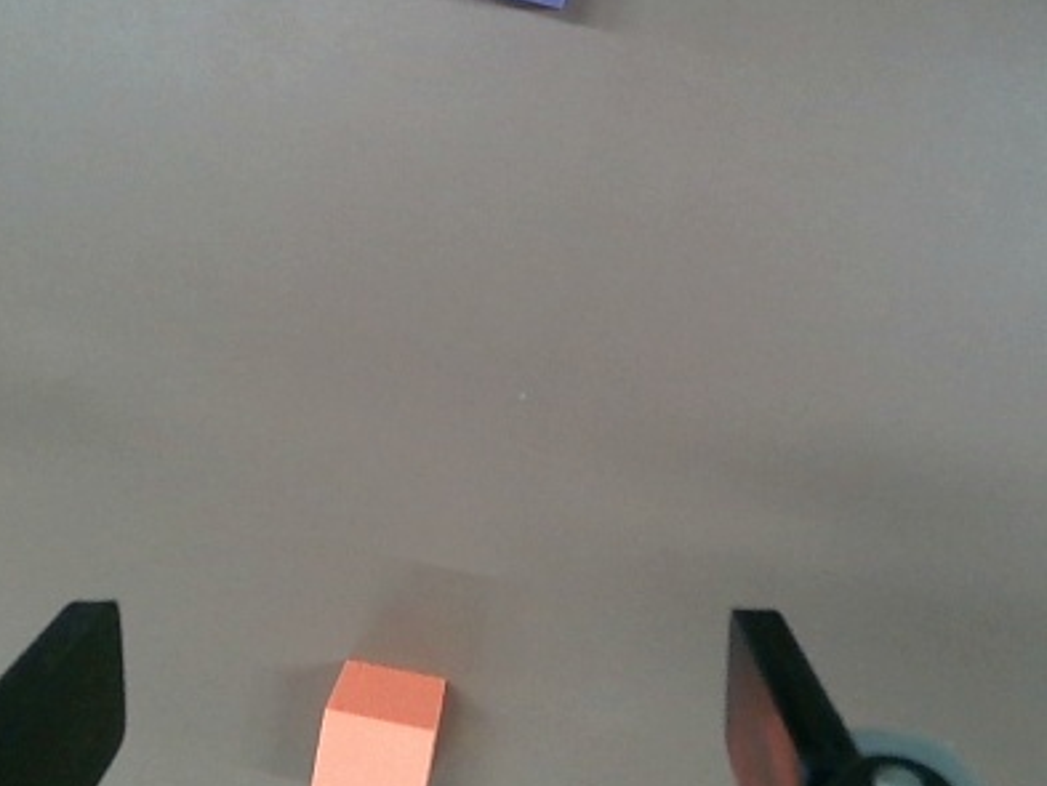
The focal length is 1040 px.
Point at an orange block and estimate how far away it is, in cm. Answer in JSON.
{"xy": [384, 712], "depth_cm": 55.7}
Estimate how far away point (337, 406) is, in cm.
59.0
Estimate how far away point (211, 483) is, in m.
0.60
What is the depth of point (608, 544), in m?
0.59
